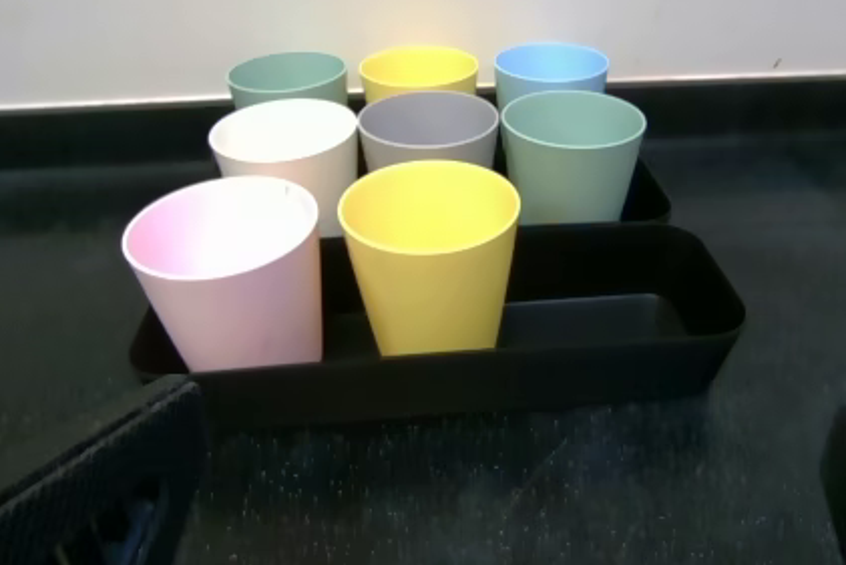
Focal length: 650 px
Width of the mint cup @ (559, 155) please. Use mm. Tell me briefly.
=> Looks like 66 millimeters.
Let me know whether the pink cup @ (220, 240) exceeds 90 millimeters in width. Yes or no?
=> no
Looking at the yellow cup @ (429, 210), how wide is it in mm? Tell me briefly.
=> 63 millimeters
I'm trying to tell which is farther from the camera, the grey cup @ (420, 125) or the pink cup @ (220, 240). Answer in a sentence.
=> The farther one is the grey cup.
